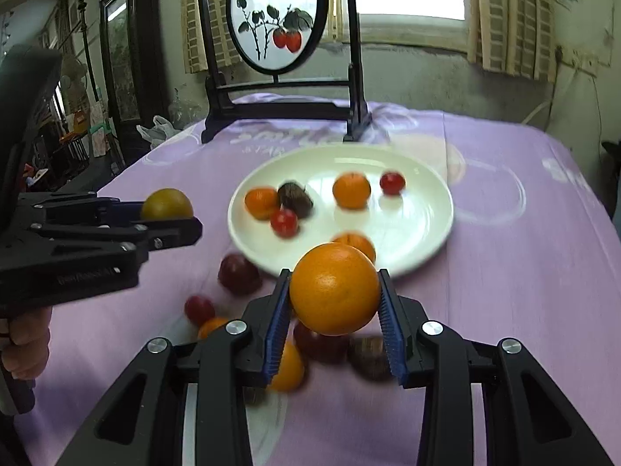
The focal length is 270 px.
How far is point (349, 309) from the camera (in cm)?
9.2
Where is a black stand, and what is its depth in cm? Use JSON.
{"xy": [224, 111], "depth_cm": 59.0}
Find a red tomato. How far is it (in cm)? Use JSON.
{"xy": [283, 221], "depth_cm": 27.9}
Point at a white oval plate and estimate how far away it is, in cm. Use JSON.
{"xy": [408, 227], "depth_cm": 29.5}
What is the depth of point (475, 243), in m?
0.267
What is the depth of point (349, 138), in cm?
45.8
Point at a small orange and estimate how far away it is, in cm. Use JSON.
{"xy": [352, 187], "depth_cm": 30.9}
